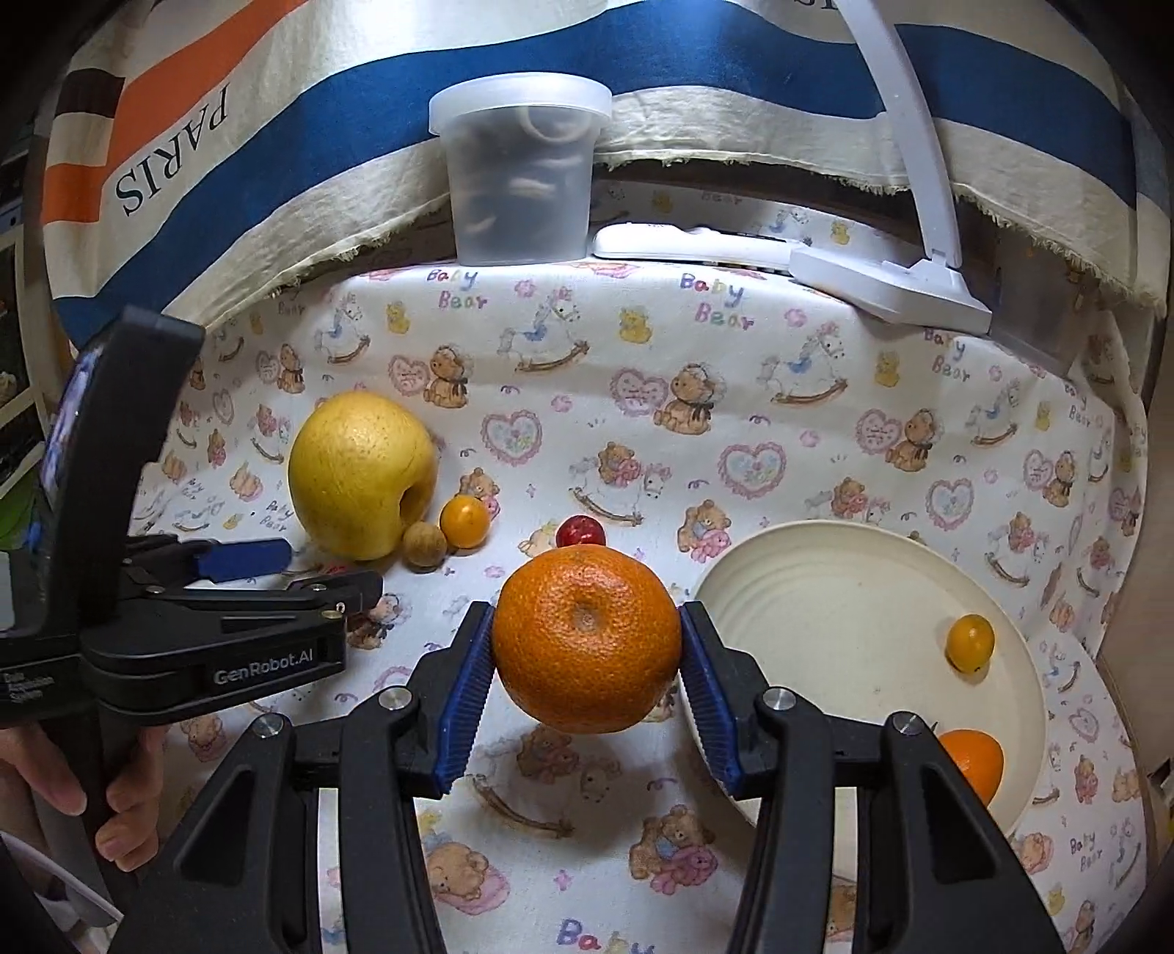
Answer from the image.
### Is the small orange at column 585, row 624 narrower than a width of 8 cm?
yes

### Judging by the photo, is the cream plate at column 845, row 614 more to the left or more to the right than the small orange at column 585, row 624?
right

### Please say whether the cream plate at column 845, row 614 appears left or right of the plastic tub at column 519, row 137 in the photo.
right

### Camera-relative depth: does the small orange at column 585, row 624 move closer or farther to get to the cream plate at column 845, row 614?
farther

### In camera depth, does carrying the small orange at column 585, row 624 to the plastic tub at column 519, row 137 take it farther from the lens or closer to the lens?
farther

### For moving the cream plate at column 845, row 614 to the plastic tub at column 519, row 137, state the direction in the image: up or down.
up

